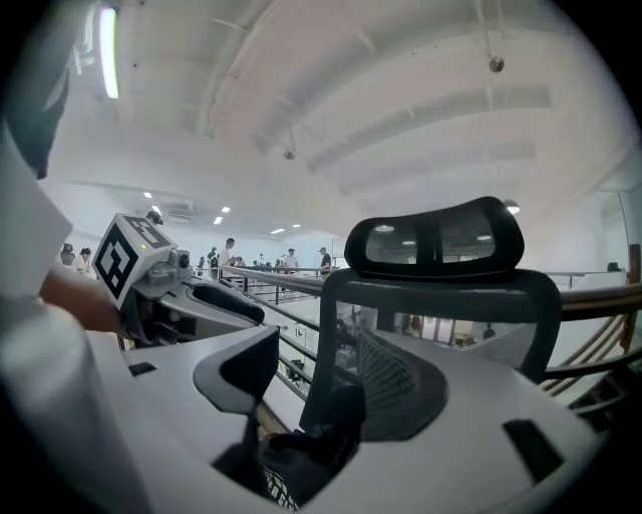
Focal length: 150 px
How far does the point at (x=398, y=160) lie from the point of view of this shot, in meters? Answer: 3.183 meters
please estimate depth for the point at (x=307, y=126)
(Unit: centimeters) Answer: 251.8 centimeters
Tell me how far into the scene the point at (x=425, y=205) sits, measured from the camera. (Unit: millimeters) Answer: 4482 millimeters
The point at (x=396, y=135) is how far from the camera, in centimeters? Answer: 251.2 centimeters
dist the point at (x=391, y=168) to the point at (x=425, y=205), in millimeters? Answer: 2069 millimeters
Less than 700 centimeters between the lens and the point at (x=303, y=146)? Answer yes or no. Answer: Yes
